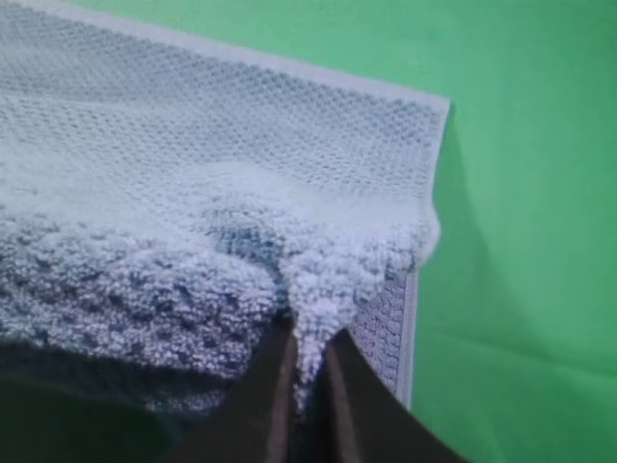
- camera range to the spot at 532,59 (centimetres): 38
- camera range to the spot at 350,408 (centimetres): 8
- camera range to the spot at 342,401 (centimetres): 8
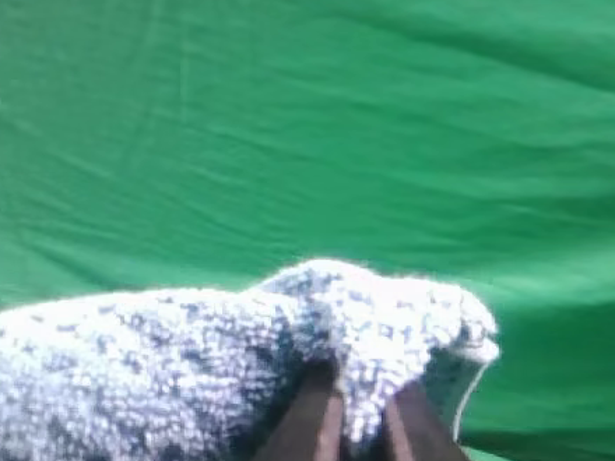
- camera range to the towel at pixel 162,376 (centimetres): 11
- camera range to the spot at 421,24 (centimetres): 32
- camera range to the spot at 555,440 (centimetres): 51
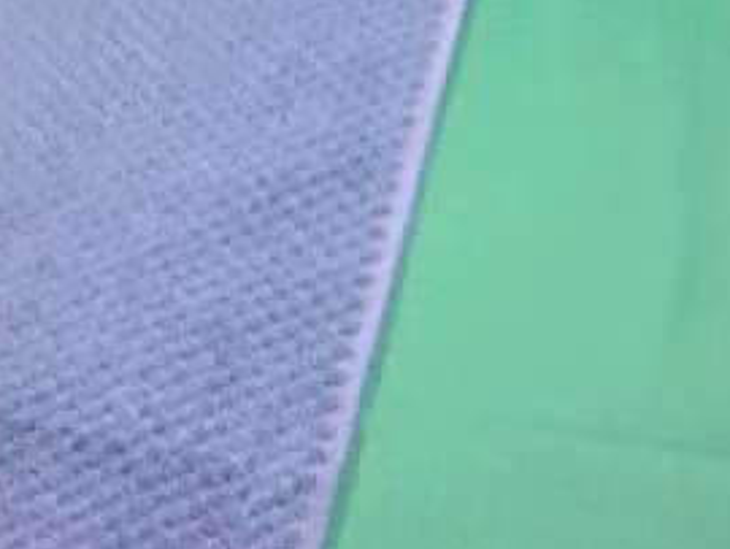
- camera range to the spot at 444,1 (centimetres): 48
- camera range to the spot at 217,20 (centimetres): 49
- camera range to the spot at 33,366 (centimetres): 42
